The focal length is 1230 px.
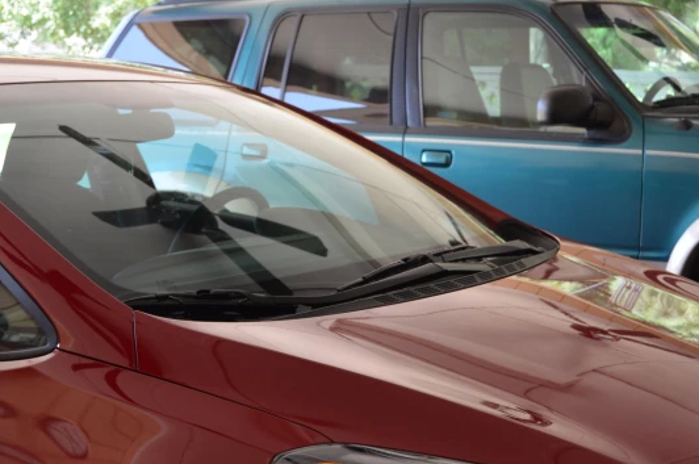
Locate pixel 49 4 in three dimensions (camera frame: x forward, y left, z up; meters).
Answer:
(24.92, 6.02, 4.56)

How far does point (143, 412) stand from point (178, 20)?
4586 mm

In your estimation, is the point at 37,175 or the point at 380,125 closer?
the point at 37,175

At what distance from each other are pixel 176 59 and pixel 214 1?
0.37 meters

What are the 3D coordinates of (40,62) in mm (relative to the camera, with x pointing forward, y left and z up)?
(3020, 752, 412)

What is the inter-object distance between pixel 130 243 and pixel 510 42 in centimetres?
319

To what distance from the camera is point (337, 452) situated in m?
1.88

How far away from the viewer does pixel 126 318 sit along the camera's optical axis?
83.5 inches

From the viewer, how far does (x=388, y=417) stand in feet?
6.31

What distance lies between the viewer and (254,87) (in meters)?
5.91

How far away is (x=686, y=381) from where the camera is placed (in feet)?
7.22

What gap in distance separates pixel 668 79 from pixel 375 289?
3.21 m

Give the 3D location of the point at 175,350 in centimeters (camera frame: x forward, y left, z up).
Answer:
(206, 29, -20)

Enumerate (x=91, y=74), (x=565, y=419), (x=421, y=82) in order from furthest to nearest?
(x=421, y=82) > (x=91, y=74) > (x=565, y=419)

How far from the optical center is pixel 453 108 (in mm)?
5456

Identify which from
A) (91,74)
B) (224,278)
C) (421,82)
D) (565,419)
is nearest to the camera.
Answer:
(565,419)

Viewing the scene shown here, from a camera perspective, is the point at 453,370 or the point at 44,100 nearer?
the point at 453,370

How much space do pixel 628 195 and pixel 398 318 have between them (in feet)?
9.73

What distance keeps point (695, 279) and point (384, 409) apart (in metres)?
3.43

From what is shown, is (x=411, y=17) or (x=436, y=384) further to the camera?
(x=411, y=17)

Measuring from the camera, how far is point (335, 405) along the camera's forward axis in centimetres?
195

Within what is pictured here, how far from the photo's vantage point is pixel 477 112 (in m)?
5.40

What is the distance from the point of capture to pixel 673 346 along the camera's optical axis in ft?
7.82
